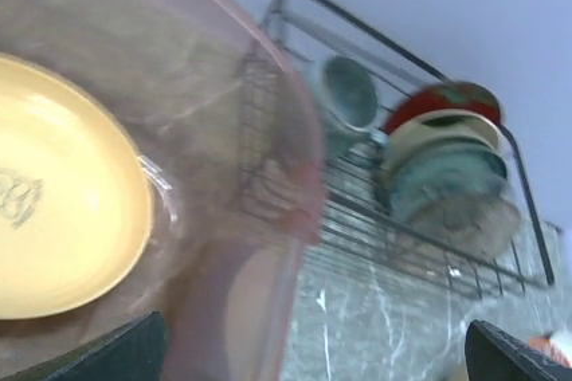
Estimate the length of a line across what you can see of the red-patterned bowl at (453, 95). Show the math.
True size ≈ 12.6 cm
Opposite edges: (394, 110), (497, 100)
Size in pixels = √((497 − 394)² + (110 − 100)²) = 103 px
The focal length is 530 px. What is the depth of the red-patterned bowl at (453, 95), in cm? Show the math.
Depth = focal length × true size ÷ size in pixels = 530 × 12.6 ÷ 103 = 64.8 cm
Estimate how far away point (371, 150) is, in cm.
60.3
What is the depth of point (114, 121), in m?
0.417
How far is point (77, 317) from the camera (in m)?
0.370
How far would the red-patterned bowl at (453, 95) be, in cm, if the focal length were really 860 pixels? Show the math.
Depth = focal length × true size ÷ size in pixels = 860 × 12.6 ÷ 103 = 105.2 cm
